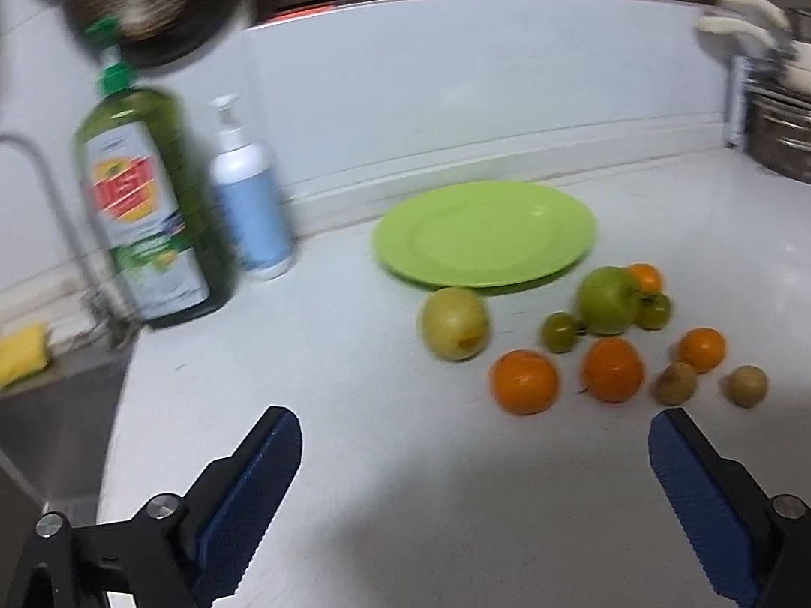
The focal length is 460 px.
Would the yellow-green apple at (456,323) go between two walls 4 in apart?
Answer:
Yes.
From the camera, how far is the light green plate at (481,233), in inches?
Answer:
Depth: 18.4 in.
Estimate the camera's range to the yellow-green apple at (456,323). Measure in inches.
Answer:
Close to 11.8 in.
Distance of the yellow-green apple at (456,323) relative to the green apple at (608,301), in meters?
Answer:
My estimate is 0.106 m.
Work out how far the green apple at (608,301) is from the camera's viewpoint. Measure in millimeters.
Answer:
309 mm.
